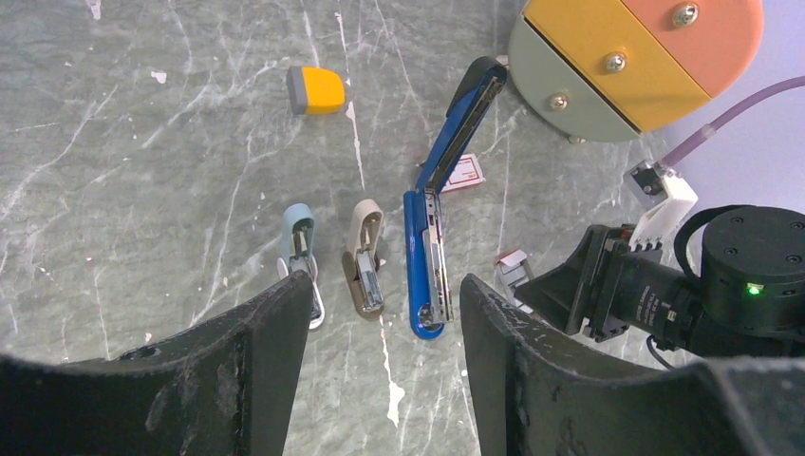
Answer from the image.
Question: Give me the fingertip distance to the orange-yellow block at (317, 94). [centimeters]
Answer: 30.1

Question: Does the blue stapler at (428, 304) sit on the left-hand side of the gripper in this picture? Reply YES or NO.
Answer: NO

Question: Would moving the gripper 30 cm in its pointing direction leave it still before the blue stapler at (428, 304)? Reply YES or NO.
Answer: NO

